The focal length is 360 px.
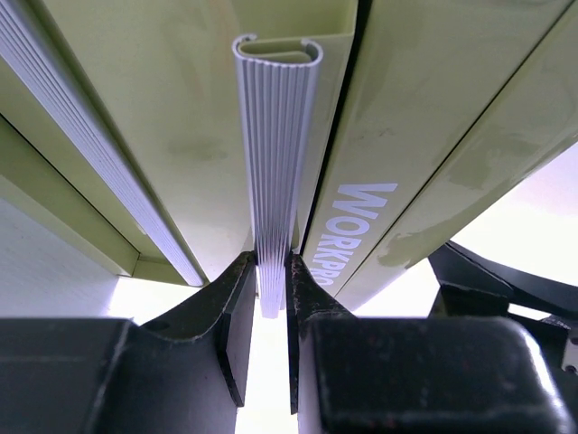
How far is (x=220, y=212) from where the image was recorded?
0.133 metres

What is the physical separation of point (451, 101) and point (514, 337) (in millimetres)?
65

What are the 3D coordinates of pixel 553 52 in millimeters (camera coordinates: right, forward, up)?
(55, 72, 34)

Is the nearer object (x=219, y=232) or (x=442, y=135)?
(x=442, y=135)

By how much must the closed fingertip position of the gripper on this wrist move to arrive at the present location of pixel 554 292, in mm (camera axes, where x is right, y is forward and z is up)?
(189, 88, -32)

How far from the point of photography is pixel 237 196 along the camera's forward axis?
0.121 meters

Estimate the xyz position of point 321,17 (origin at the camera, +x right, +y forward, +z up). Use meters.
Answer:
(0.007, 0.066, 0.038)

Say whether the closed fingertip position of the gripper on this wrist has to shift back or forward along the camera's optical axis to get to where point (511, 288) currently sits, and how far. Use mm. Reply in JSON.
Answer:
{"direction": "forward", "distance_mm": 90}

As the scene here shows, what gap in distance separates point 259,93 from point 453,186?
73 millimetres

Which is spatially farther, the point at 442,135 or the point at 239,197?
the point at 239,197

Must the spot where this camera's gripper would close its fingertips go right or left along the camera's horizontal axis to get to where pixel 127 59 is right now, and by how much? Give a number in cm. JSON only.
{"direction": "left", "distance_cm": 2.8}

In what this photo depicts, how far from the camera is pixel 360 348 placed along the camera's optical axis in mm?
32

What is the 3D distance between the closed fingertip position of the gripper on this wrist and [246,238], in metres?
0.014

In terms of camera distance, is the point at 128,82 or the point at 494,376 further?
the point at 128,82

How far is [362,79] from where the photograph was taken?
7.7cm

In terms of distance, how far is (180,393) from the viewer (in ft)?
0.179

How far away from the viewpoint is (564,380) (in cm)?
22.1

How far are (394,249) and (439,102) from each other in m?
0.089

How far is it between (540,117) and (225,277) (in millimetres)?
96

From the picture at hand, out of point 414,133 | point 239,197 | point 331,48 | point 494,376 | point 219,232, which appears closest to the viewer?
point 494,376

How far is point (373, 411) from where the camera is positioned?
29 millimetres

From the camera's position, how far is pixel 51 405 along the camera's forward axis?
2.9 cm

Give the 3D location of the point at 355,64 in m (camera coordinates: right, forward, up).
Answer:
(0.016, 0.075, 0.033)

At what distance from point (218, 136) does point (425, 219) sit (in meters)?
0.084

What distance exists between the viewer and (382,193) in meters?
0.118

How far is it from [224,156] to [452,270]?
0.220 m

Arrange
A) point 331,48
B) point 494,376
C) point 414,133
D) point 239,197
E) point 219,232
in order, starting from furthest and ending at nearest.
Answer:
point 219,232, point 239,197, point 414,133, point 331,48, point 494,376
